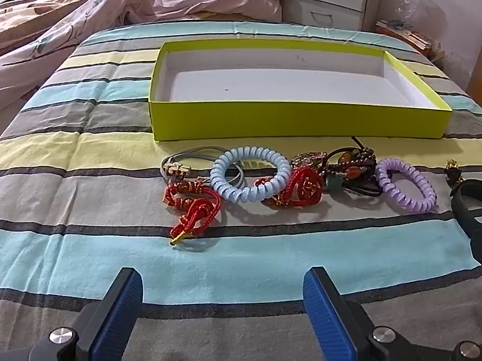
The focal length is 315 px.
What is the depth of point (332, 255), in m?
0.171
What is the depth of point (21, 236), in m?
0.170
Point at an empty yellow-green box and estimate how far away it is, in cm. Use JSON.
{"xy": [301, 122], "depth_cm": 23.8}
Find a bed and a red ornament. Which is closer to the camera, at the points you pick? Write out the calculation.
Bed: at (25, 38), depth: about 67.5 cm
Red ornament: at (301, 188), depth: about 19.0 cm
Comparison: 19.0 < 67.5
Closer: red ornament
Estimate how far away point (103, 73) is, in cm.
33.2
